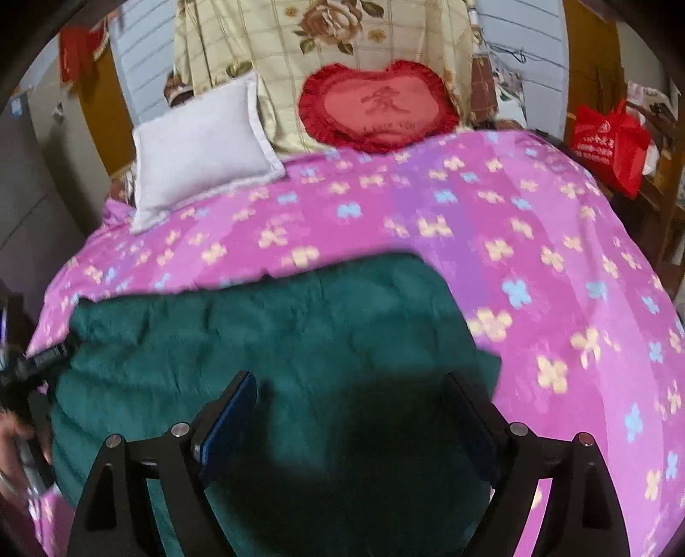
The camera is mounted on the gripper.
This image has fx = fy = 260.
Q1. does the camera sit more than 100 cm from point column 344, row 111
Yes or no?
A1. no

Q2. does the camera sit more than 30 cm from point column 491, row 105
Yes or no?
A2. yes

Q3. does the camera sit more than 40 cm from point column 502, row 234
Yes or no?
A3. no

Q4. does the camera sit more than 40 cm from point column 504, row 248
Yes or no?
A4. no

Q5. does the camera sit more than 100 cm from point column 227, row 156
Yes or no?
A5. no

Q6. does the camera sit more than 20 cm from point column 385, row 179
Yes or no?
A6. yes

